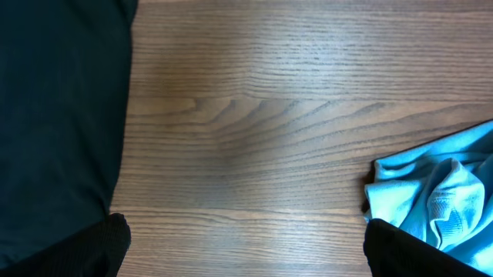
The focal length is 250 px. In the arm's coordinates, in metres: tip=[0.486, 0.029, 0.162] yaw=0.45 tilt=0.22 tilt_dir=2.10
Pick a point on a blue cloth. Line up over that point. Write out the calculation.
Blue cloth: pixel (430, 191)
Where the gripper would land: (249, 134)
Error right in the image ~ 0.181 m
Error up in the image ~ -0.051 m
Image right, in the arm's axes = (cos(yaw), sin(yaw)) = (cos(0.45), sin(0.45)) = (0.900, 0.435)
Image up, in the arm's axes = (-sin(yaw), cos(yaw)) = (-0.435, 0.900)
Move = error right * image right + error up * image up = 0.181 * (0.900, 0.435) + (-0.051) * (-0.435, 0.900) = (0.185, 0.033) m
Goal = tip + move = (0.486, 0.029) + (0.185, 0.033) = (0.671, 0.062) m
Distance to move = sqrt(0.185**2 + 0.033**2) = 0.188 m
Lined up already (within 0.02 m)? 0.188 >= 0.02, so no
